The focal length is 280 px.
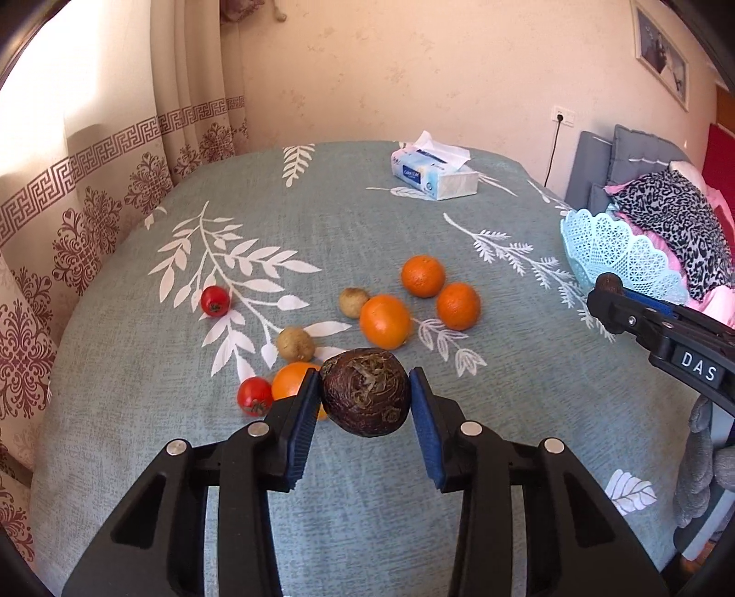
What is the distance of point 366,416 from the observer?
10.3 cm

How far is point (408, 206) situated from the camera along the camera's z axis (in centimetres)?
37.0

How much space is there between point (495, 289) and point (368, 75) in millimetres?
1079

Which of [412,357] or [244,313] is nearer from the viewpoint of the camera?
[412,357]

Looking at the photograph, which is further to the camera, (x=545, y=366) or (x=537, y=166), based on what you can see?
(x=537, y=166)

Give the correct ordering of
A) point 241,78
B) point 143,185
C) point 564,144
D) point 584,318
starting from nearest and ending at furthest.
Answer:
point 584,318
point 143,185
point 241,78
point 564,144

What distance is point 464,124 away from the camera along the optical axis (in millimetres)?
1025

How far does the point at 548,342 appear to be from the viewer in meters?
0.218

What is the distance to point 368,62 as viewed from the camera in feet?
2.681

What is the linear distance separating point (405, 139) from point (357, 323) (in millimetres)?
1116

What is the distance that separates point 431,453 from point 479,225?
0.340 m

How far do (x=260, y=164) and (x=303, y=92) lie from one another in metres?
0.692

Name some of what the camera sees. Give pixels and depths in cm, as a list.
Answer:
- dark brown fruit (364, 397): 10.4 cm
- tablecloth (322, 219): 34.5 cm

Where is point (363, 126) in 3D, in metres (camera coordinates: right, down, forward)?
(-0.006, -0.735, 1.008)

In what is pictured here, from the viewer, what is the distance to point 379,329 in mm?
202

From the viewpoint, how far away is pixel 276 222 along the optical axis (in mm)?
341

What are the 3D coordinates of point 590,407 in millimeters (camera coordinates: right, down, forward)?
(187, 86, 165)

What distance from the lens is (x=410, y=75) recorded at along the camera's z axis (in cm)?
86.4
